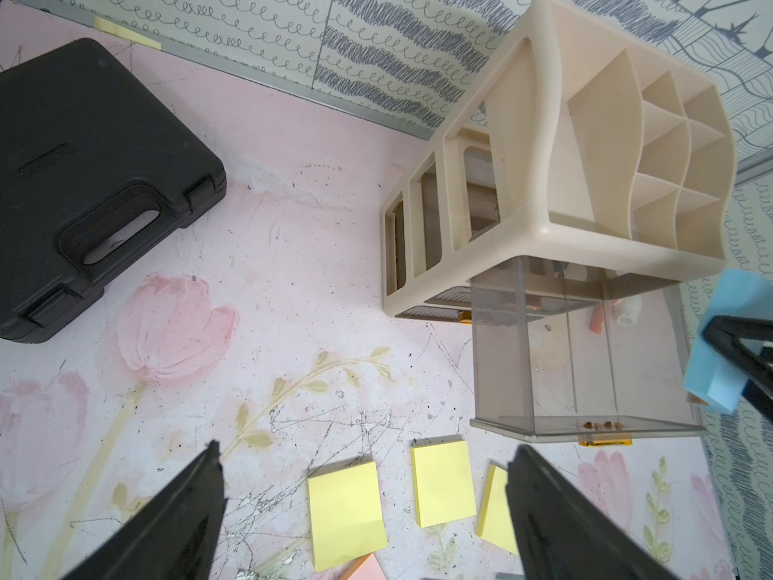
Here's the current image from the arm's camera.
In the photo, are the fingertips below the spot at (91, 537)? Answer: No.
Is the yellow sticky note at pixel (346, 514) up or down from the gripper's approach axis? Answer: For pointing at the yellow sticky note at pixel (346, 514), the required vertical shift in the gripper's own frame is down.
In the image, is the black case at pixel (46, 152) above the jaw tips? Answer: Yes.
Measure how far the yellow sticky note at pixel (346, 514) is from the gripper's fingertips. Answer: Approximately 304 mm.
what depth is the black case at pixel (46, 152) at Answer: Roughly 287 mm from the viewpoint.
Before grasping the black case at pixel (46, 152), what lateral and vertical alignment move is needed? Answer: Roughly 284 mm to the left and 55 mm up.
